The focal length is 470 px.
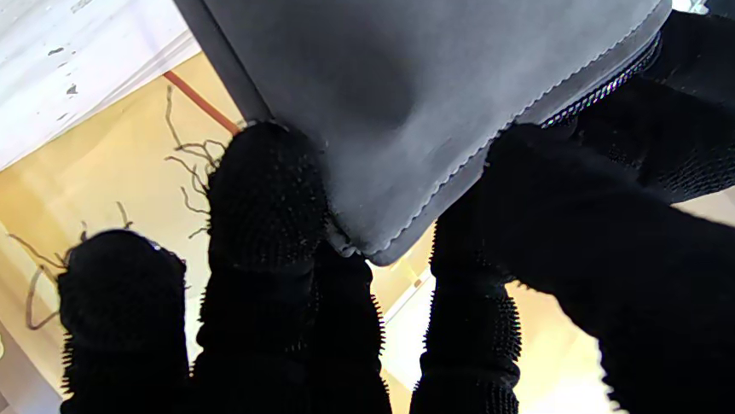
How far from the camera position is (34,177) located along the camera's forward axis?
1.468 ft

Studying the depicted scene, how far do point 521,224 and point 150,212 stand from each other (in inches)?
19.22

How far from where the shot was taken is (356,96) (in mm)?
101

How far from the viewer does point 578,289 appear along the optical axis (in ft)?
0.220

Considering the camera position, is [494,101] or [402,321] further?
[402,321]

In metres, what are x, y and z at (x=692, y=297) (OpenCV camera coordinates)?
(0.038, 0.011, 0.056)

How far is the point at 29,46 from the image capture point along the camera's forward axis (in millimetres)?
267

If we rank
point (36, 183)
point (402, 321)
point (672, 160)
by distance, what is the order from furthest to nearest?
1. point (402, 321)
2. point (36, 183)
3. point (672, 160)

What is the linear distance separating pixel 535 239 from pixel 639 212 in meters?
0.014

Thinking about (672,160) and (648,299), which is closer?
(648,299)

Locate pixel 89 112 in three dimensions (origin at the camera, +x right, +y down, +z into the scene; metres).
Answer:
(-0.286, -0.097, 0.462)

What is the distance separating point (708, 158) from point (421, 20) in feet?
0.464

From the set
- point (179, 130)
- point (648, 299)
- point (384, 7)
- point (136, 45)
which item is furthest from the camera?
point (179, 130)

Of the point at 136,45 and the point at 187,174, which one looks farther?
the point at 187,174

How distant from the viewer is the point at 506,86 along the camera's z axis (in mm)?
115

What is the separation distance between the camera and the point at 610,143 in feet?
0.611

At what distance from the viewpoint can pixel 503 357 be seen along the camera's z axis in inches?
4.37

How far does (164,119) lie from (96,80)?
12.0 cm

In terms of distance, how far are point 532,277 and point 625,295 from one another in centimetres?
1.4

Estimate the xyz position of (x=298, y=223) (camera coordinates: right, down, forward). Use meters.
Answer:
(-0.012, 0.003, 0.083)

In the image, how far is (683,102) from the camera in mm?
181

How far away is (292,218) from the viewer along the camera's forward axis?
0.269ft

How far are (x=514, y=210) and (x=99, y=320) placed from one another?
71mm
